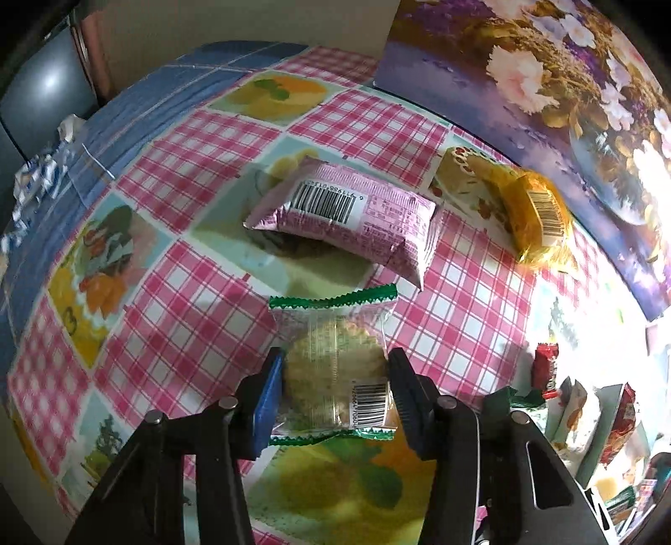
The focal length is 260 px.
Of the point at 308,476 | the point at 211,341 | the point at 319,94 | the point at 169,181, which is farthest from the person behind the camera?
the point at 319,94

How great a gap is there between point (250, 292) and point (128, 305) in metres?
0.090

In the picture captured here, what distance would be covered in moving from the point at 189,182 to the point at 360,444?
21.4cm

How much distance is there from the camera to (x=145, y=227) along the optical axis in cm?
15.0

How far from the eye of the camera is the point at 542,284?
163 millimetres

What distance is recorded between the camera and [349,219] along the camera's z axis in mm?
126

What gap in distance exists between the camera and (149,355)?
0.122 m

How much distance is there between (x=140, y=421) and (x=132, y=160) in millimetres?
234

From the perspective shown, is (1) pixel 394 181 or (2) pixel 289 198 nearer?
(2) pixel 289 198

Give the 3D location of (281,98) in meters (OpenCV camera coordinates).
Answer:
(-0.056, -0.198, 0.212)

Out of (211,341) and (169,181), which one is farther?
(169,181)

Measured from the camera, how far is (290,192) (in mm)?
129

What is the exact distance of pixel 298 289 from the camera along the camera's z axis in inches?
5.69

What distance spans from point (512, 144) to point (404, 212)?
0.214 meters

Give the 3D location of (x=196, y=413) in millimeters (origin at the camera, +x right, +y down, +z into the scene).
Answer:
(-76, 69, 115)

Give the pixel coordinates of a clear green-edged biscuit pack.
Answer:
(335, 369)

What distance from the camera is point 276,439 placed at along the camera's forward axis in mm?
109

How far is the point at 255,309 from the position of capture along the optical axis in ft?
0.454
